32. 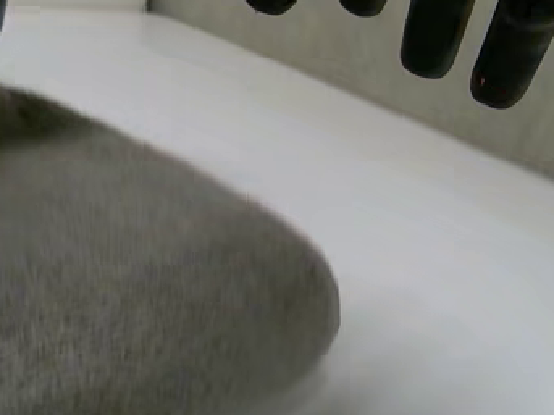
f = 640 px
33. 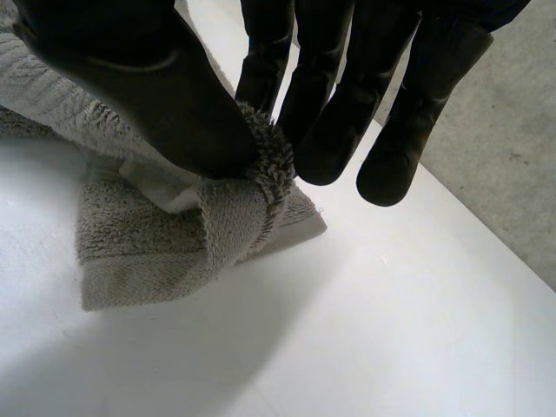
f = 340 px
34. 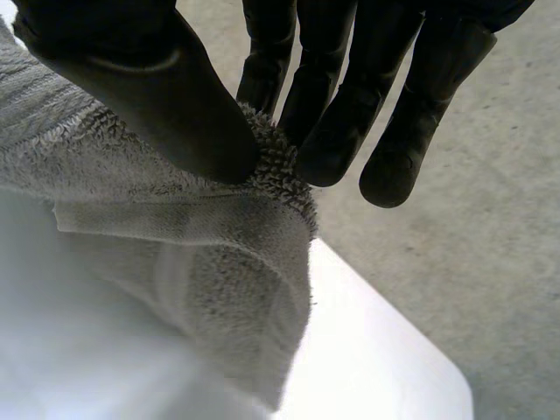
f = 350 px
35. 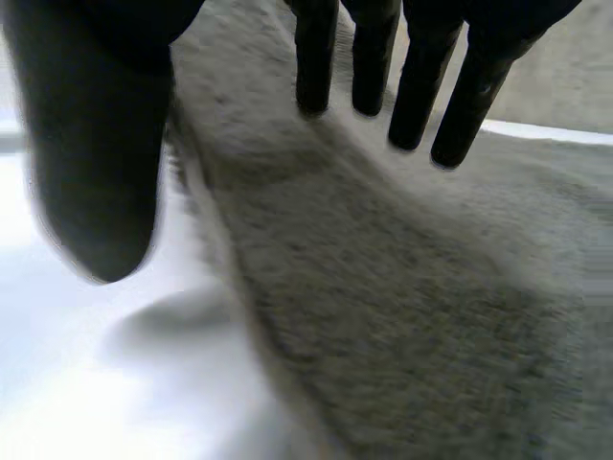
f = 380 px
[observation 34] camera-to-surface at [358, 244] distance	685 mm.
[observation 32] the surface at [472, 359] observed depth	344 mm.
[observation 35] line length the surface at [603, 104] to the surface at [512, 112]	111 mm.
